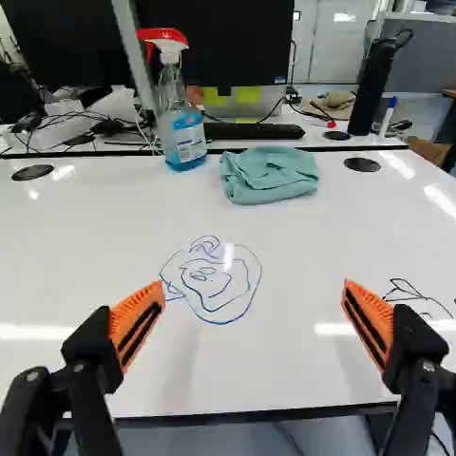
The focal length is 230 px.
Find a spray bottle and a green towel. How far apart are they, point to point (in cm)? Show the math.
Spray bottle: at (182, 135), depth ≈ 51.8 cm
Green towel: at (271, 178), depth ≈ 49.9 cm
Offset in the image plane ≈ 22.5 cm
Depth offset = 51.8 − 49.9 = 1.9 cm
Total distance = √(offset in the image plane² + depth offset²) = √(22.5² + 1.9²) = 22.6 cm
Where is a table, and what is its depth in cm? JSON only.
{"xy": [297, 249], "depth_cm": 34.7}
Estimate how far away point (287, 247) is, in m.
0.351
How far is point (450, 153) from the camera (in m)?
1.980
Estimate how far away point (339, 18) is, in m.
4.404
